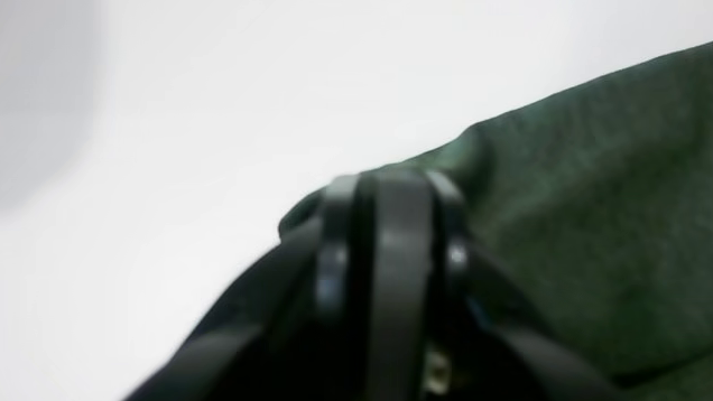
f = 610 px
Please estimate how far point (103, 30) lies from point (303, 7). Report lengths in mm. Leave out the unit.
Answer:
76
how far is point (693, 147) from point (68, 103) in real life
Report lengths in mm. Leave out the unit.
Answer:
208
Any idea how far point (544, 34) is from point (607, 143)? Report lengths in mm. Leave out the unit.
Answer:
46
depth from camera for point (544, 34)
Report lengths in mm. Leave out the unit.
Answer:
201
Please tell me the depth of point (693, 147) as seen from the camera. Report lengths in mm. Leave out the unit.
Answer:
176
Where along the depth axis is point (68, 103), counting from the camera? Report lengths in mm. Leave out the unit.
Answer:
227
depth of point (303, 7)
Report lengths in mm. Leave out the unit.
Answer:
224
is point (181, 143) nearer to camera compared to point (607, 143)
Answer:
no
